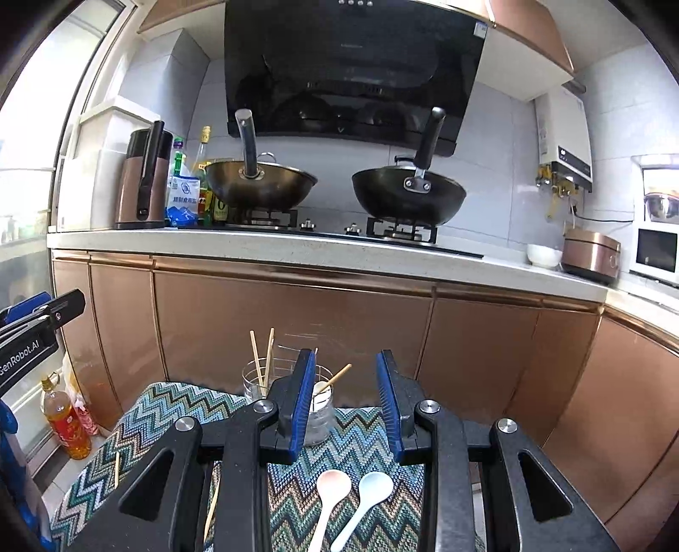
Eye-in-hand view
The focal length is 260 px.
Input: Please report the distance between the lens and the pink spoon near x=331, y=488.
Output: Approx. 295mm
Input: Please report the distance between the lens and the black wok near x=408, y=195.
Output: Approx. 562mm
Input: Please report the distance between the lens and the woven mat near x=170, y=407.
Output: Approx. 399mm
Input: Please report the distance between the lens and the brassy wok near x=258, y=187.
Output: Approx. 584mm
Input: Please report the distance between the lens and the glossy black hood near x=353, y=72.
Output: Approx. 555mm
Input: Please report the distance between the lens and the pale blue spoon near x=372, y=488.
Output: Approx. 298mm
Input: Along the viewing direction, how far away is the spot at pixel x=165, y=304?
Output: Approx. 448mm
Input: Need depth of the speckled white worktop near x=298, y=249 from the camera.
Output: Approx. 424mm
